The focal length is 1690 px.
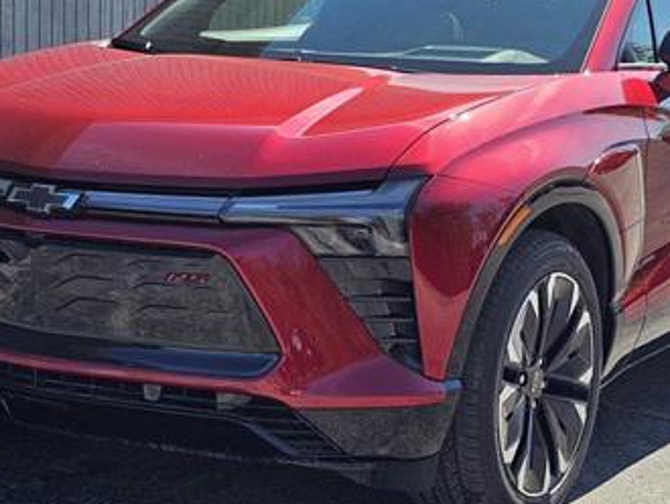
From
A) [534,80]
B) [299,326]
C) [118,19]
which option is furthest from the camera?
[118,19]

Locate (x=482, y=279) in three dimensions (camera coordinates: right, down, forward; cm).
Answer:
(37, 7, 426)

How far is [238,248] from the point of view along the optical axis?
4.03 m

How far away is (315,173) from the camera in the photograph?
4105 millimetres

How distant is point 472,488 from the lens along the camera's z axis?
4.45 m

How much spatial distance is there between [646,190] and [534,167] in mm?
764

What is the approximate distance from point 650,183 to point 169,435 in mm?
1797

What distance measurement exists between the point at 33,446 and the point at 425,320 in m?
1.61

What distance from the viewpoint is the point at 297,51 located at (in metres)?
5.17

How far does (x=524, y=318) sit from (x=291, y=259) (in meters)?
0.77

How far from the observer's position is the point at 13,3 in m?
10.1

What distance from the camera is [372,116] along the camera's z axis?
4.31 m

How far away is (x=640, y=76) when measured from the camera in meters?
5.18

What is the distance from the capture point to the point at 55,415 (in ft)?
14.0

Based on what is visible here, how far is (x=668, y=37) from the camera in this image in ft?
17.3

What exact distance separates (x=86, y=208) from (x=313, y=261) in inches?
22.6

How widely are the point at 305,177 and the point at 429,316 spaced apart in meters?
0.46

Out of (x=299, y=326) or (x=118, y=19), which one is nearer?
(x=299, y=326)

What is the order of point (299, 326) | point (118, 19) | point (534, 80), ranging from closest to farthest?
point (299, 326) → point (534, 80) → point (118, 19)

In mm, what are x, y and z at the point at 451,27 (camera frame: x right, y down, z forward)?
(365, -701, 5252)

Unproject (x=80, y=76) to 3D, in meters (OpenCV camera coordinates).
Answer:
(-0.73, -0.50, 4.84)

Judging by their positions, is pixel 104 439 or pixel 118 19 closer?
pixel 104 439

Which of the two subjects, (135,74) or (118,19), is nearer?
(135,74)
